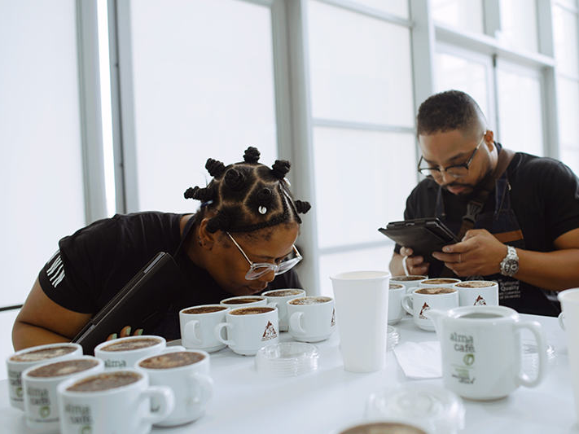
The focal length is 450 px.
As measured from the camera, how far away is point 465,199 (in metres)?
2.05

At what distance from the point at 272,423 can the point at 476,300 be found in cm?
72

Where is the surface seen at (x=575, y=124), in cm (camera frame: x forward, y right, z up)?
(563, 365, 118)

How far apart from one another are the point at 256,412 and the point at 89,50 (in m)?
2.03

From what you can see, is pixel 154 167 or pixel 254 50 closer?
pixel 154 167

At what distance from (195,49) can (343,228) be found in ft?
5.11

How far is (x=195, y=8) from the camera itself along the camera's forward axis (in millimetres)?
2599

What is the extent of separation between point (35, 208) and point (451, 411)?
1.98m

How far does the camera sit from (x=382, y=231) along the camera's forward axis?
1.74 metres

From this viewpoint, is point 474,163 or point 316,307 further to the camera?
point 474,163

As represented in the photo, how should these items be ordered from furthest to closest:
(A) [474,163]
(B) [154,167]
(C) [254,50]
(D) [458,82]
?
(D) [458,82] > (C) [254,50] > (B) [154,167] > (A) [474,163]

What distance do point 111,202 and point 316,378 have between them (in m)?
1.67

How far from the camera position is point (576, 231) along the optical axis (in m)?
1.79

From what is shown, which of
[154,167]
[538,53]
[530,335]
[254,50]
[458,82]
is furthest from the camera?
[538,53]

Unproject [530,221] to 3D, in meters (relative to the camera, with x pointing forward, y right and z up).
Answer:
(1.89, 1.03, -0.02)

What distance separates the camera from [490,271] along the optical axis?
1711 millimetres

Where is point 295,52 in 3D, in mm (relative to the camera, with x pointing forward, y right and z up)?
(2963, 39, 1084)

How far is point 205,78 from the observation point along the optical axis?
8.66 ft

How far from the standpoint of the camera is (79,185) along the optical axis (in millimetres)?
2156

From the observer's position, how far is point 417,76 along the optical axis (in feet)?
12.2

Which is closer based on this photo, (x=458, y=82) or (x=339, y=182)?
(x=339, y=182)

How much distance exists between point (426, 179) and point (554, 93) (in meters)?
3.90

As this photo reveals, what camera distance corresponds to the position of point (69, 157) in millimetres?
2124
